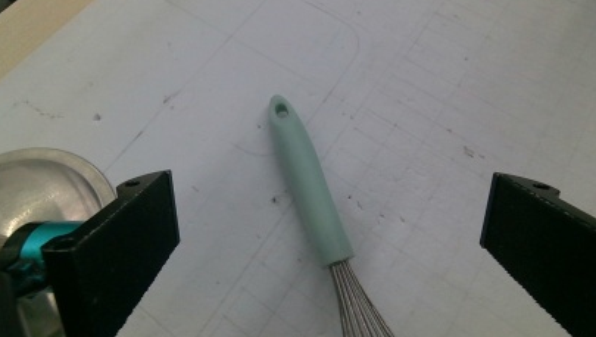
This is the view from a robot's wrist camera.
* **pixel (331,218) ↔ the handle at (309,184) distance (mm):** 26
